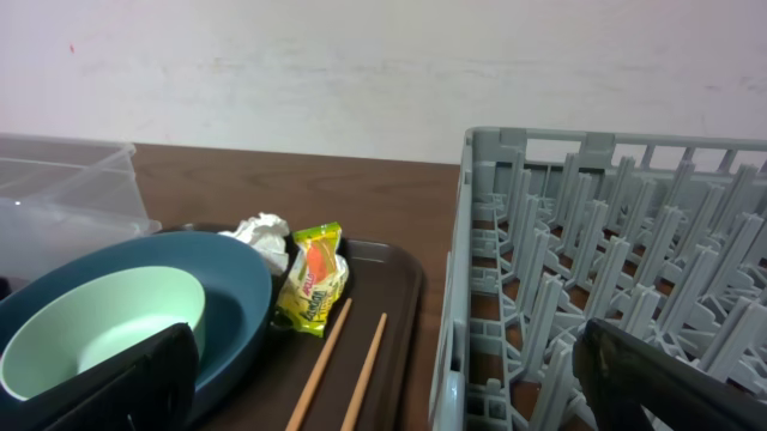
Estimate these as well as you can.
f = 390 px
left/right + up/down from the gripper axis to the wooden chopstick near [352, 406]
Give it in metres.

Left 0.018 m and down 0.149 m

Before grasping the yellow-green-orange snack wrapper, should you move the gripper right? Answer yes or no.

No

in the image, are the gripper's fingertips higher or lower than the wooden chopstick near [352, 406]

Higher

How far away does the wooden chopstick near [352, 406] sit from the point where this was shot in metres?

0.253 m

